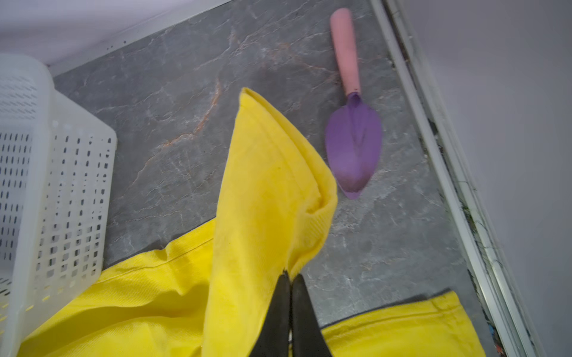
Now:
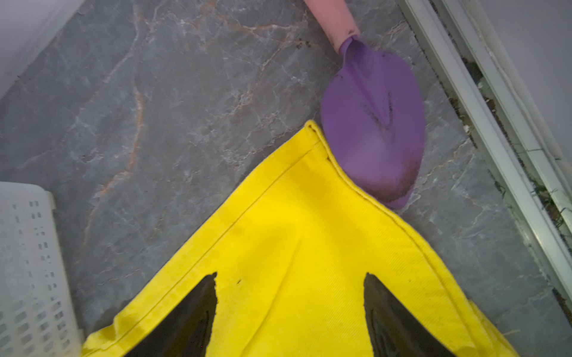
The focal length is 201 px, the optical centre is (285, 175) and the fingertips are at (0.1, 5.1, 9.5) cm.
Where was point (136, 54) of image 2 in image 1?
[224, 59]
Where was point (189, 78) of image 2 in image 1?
[259, 83]
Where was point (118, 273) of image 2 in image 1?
[157, 212]
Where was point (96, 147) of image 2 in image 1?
[171, 111]
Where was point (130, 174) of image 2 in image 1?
[194, 136]
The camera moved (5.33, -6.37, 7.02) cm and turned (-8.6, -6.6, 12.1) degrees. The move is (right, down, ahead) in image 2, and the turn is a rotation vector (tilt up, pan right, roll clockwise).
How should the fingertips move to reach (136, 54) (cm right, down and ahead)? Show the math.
Same point in image 1: (224, 59)
Lens distortion: small
Without the rotation = (224, 59) rotated by (8.6, 6.6, -12.1) degrees = (216, 35)
Disparity in x = 216 - 136 = 80 px
Pixels from centre = 216 - 285 = -69 px
Depth = (focal length * move right - pixels from centre * move ahead) / disparity = (201 * 5.33 - (-69) * 7.02) / 80 = (1071.33 - (-484.38)) / 80 = 1555.71 / 80 = 19.4 cm
Right of the camera ≈ -14.5 cm
Down from the camera ≈ -10.9 cm
From the fingertips = (right, down, depth) - fingertips = (-14.5, -10.9, 19.4) - (0.1, 5.1, 9.5) = (-14.6, -16.0, 9.9) cm
Between the fingers? no
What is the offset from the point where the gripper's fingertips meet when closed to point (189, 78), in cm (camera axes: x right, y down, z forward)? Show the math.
Same point in image 1: (259, 83)
Lens distortion: small
Without the rotation = (259, 83) rotated by (8.6, 6.6, -12.1) degrees = (258, 51)
Disparity in x = 258 - 189 = 69 px
Pixels from centre = 258 - 285 = -27 px
Depth = (focal length * move right - pixels from centre * move ahead) / disparity = (201 * 5.33 - (-27) * 7.02) / 69 = (1071.33 - (-189.54)) / 69 = 1260.87 / 69 = 18.3 cm
Right of the camera ≈ -8.9 cm
Down from the camera ≈ -8.2 cm
From the fingertips = (right, down, depth) - fingertips = (-8.9, -8.2, 18.3) - (0.1, 5.1, 9.5) = (-9.0, -13.3, 8.8) cm
Between the fingers? no
